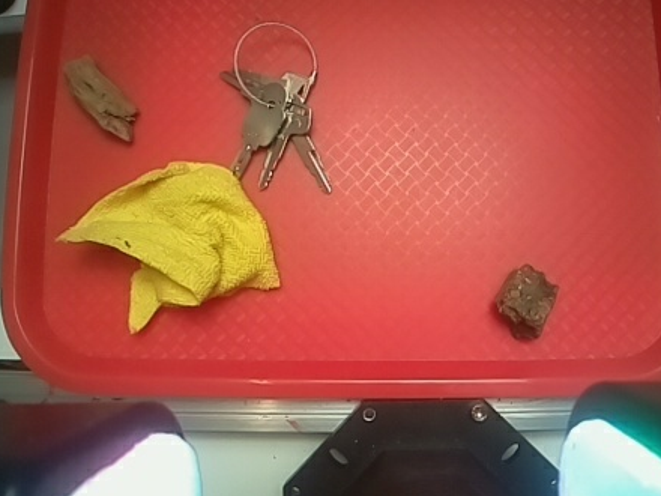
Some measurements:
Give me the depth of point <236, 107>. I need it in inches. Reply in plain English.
That's 12.0 inches.
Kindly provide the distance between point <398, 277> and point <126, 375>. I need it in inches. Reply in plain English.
The distance is about 6.5 inches.
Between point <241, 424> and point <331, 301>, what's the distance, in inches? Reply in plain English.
I get 3.5 inches.
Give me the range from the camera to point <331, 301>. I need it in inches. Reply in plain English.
About 11.4 inches.
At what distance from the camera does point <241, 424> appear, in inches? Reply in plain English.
About 11.3 inches.
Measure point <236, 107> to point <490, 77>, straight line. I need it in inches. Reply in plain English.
They're about 6.1 inches apart.
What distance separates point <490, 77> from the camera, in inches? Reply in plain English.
It's 11.5 inches away.
